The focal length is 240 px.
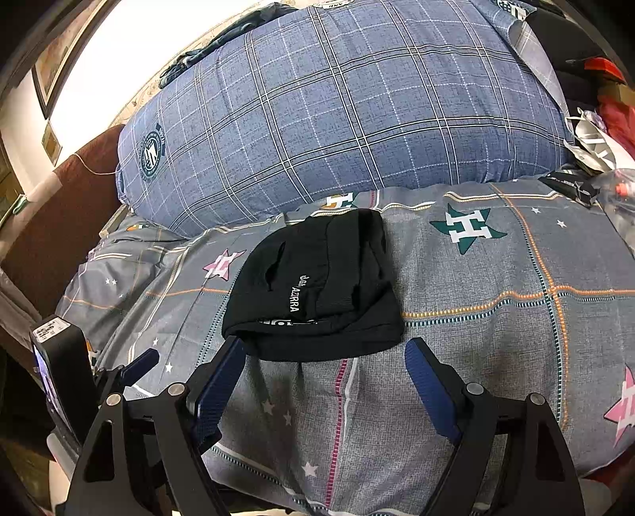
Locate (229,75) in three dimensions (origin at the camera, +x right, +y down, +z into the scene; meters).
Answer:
(-0.208, -0.437, 0.379)

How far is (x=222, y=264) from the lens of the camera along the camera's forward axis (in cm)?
43.1

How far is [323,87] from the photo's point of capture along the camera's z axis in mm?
367

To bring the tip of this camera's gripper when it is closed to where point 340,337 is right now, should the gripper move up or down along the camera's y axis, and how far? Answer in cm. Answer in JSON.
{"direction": "down", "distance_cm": 2.5}

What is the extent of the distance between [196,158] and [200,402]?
23.52 inches

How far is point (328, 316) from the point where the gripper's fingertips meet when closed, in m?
0.100

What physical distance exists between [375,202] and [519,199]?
0.846 ft

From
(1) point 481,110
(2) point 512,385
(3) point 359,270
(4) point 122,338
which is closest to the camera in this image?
(2) point 512,385

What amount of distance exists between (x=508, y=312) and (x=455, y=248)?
0.362ft

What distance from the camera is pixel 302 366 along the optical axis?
0.239 meters

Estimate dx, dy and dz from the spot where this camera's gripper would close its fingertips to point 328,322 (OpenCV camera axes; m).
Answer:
(0.004, 0.010, 0.099)

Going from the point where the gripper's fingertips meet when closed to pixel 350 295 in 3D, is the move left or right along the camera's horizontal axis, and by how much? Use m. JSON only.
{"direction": "right", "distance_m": 0.024}

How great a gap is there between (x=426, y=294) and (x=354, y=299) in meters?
0.083

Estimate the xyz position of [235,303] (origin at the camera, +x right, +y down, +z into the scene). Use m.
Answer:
(-0.094, 0.033, 0.252)

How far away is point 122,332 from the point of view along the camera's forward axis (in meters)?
0.402

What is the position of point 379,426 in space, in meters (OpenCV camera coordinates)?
(0.049, 0.135, 0.180)

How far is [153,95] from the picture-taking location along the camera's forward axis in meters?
0.454

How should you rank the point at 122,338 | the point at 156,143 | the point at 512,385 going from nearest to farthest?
the point at 512,385 → the point at 122,338 → the point at 156,143

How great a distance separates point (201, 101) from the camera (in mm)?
418

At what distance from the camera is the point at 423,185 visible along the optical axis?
1.427 ft

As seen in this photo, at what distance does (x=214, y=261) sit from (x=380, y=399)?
0.395 m

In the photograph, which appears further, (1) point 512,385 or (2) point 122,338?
(2) point 122,338

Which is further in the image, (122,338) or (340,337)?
(122,338)

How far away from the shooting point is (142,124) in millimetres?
474

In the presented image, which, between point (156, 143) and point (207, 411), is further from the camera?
point (156, 143)

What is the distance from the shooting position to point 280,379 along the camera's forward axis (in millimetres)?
237

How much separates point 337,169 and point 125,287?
1.951 ft
